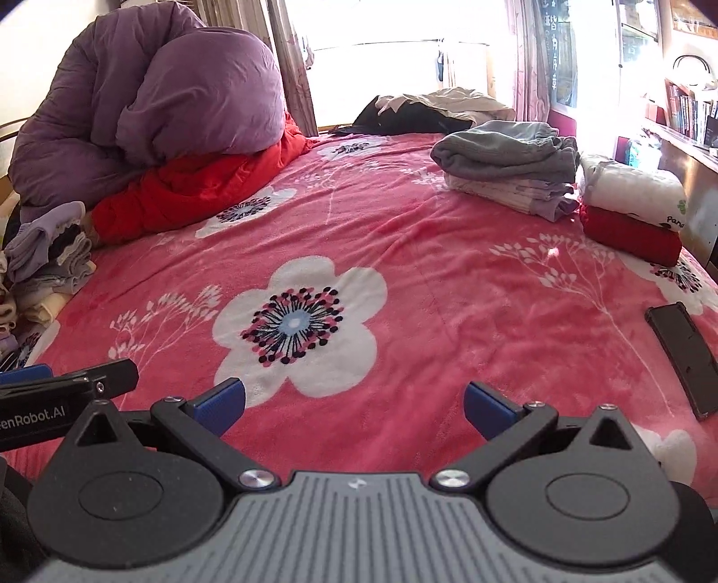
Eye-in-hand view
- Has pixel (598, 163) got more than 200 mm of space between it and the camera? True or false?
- True.
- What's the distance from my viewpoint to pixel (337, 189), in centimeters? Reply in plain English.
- The range from the camera to pixel (337, 189) is 66.7 cm.
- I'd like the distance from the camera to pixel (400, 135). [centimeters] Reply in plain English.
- In camera coordinates, pixel (400, 135) has a depth of 99.7 cm.
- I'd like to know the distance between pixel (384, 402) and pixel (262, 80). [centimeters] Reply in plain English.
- Measured in 3D, the distance from pixel (384, 402) to pixel (262, 80) is 78.0 cm.
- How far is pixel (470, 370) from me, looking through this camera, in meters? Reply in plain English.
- Relative to the camera, pixel (470, 370) sits at a depth of 0.305 m.
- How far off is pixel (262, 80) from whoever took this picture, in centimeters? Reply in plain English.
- In camera coordinates, pixel (262, 80) has a depth of 66.7 cm.
